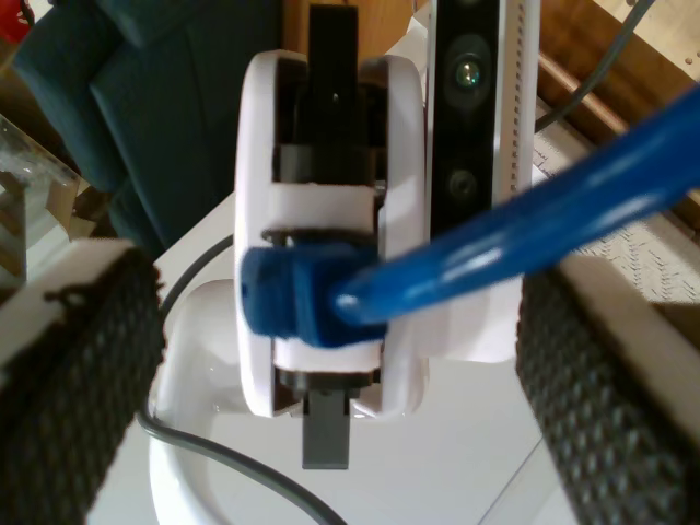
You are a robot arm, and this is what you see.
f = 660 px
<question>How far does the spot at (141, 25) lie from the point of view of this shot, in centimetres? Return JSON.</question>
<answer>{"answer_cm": 174.7}</answer>
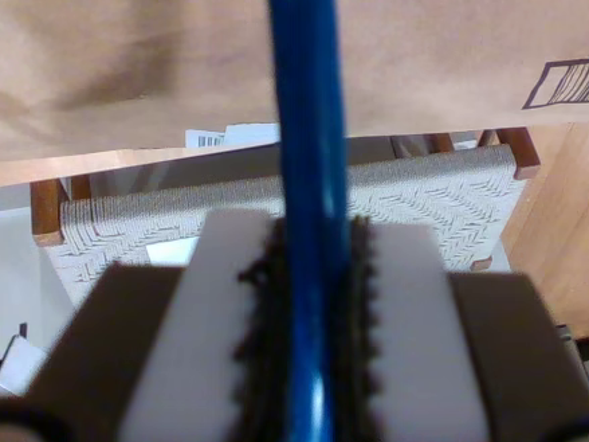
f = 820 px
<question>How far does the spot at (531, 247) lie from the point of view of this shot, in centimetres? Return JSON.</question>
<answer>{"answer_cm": 279.8}</answer>
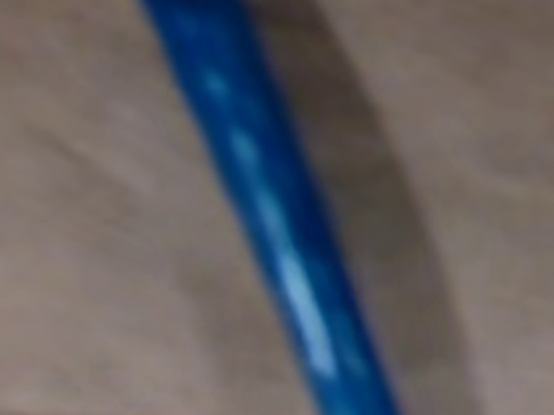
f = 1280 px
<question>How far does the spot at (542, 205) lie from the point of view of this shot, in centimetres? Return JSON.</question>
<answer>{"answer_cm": 11.1}</answer>
